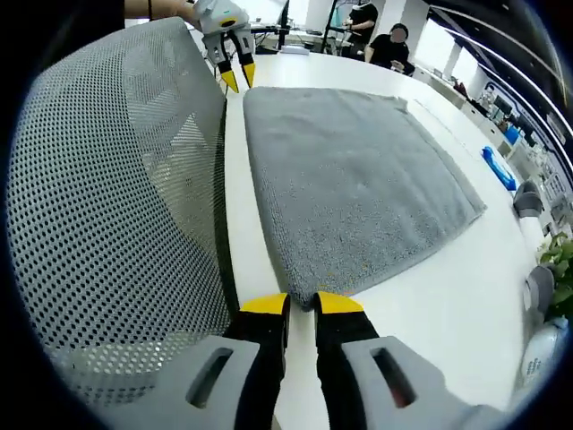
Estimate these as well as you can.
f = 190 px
shallower of point x=243, y=92 and point x=325, y=147 = point x=325, y=147
depth reading for point x=359, y=298 = 13.0 cm
point x=384, y=295 depth from viewpoint = 13.3 cm
point x=333, y=166 camera distance = 20.4 cm
point x=320, y=68 camera range = 45.9 cm
point x=456, y=203 camera distance = 20.6 cm
spatial distance point x=320, y=68 to point x=333, y=166 = 45.9 cm
distance from point x=359, y=298 to point x=384, y=295 = 2.4 cm
